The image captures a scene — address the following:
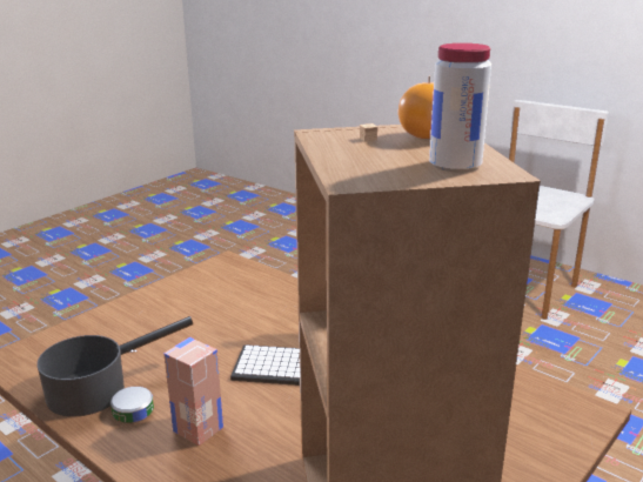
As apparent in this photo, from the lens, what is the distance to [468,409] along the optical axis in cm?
92.5

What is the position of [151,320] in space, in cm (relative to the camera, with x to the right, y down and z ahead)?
(-44.4, 20.6, 175.7)

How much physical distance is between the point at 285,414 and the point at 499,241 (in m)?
0.74

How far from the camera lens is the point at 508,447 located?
1.31 metres

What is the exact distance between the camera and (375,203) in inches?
30.69

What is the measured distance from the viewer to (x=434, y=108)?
0.83 meters

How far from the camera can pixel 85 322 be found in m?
1.75

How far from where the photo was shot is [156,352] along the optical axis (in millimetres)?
1621

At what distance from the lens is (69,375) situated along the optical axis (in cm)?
152.6

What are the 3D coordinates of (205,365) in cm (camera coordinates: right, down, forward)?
(-21.9, 23.4, 127.4)

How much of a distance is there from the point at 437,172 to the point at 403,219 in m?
0.09

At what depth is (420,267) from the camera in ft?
2.70

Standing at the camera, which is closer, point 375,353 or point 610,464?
point 375,353

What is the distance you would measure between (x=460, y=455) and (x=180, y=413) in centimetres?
59.3

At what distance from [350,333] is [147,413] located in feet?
2.35

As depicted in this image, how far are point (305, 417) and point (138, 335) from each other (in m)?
0.63

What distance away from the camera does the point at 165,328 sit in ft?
4.93

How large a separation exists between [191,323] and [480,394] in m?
0.79

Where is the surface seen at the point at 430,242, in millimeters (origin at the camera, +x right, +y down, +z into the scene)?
(130, 2, 812)
